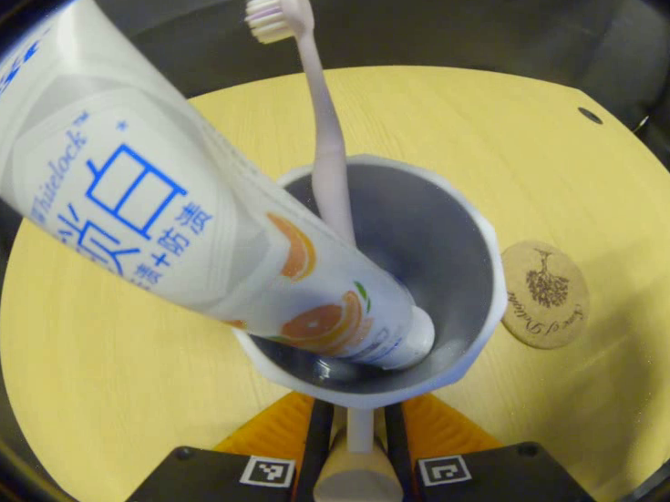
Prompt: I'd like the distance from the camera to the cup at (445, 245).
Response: Around 10.3 centimetres.

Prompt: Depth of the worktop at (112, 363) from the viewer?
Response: Approximately 18.5 centimetres.

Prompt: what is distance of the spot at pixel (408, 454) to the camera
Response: 7.0 centimetres, roughly.

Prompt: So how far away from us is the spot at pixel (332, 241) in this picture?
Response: It's 7.3 centimetres away.

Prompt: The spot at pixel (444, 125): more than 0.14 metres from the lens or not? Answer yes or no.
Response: yes

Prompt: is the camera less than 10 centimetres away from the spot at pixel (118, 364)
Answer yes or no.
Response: no

